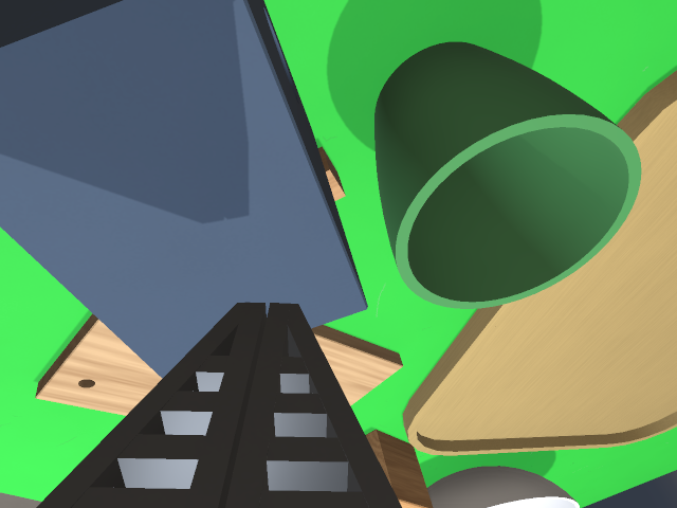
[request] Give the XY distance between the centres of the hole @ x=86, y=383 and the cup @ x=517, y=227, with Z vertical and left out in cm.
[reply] 19.6 cm
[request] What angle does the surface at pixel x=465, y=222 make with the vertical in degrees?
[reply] 10 deg
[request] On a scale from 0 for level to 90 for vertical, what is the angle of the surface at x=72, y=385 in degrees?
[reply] 1 deg
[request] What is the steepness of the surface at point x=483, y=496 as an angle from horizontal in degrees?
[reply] 64 deg
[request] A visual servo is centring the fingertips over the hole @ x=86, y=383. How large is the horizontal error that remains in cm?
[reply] 17.0 cm
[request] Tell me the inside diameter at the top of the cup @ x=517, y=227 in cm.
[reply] 6.3 cm
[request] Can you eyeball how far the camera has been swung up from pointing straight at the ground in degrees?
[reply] 47 deg
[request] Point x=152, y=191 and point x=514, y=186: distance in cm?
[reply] 13.3 cm
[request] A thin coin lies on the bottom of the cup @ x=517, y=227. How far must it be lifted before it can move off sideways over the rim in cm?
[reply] 6.0 cm
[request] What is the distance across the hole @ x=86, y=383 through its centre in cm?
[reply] 0.7 cm
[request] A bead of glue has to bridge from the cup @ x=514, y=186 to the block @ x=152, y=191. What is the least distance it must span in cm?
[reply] 1.2 cm
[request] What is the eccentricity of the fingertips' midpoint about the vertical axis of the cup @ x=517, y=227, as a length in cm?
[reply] 7.7 cm
